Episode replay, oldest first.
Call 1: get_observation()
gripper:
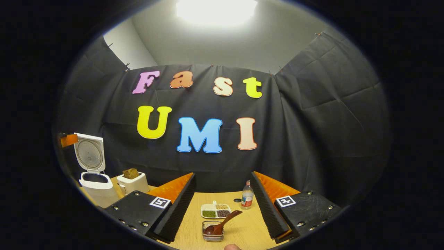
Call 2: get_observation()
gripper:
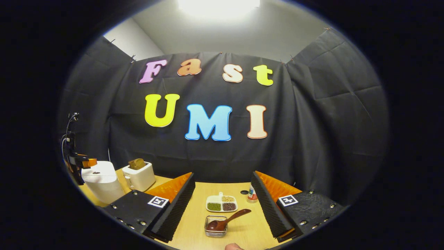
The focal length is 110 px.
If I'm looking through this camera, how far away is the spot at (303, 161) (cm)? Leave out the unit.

61.0

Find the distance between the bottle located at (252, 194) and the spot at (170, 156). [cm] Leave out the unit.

69.7

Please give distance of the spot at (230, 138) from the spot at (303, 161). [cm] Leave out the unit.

59.8

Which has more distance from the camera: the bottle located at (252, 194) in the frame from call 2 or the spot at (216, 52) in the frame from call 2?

spot at (216, 52) in the frame from call 2

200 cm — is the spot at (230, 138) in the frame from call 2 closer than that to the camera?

yes

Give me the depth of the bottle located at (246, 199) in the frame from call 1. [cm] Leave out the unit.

45.2

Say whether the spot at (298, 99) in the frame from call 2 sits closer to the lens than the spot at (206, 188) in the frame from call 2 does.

no

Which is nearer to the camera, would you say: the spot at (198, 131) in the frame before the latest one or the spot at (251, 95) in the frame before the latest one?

spot at (198, 131) in the frame before the latest one

